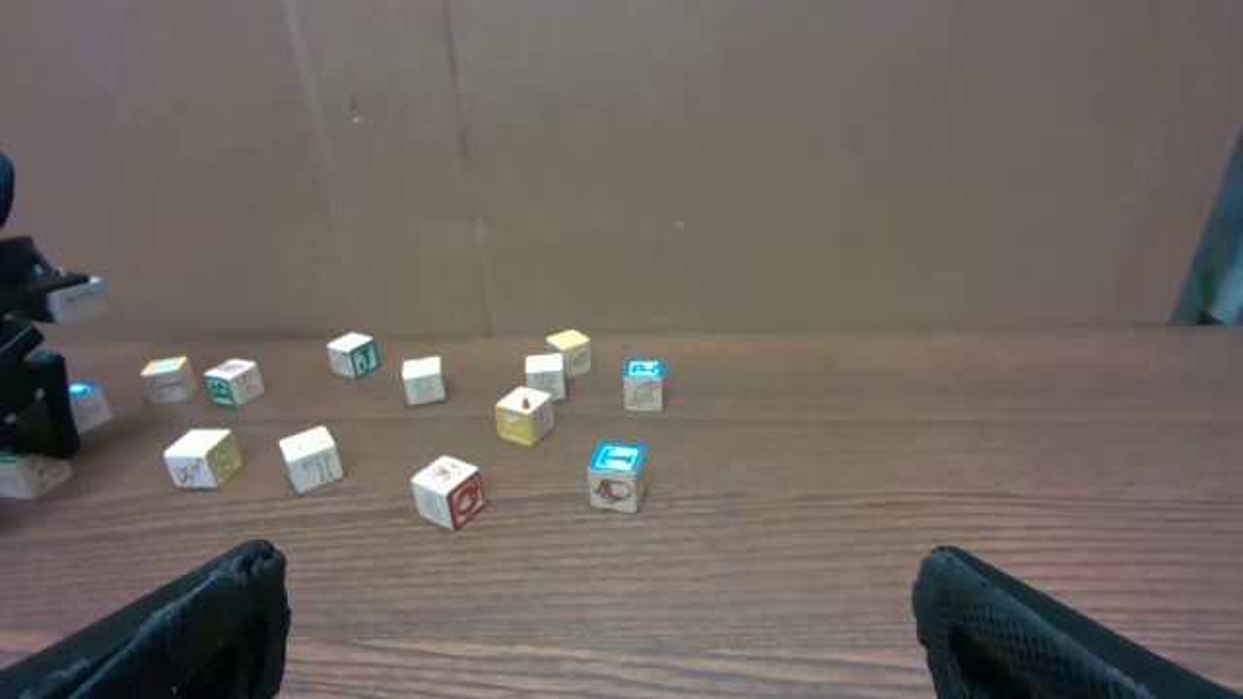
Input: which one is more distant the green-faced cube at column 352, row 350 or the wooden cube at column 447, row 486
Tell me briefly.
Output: Looks like the green-faced cube.
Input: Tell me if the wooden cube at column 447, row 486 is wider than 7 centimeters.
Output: No.
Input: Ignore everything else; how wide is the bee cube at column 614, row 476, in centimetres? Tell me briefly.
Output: Looks like 3.3 centimeters.
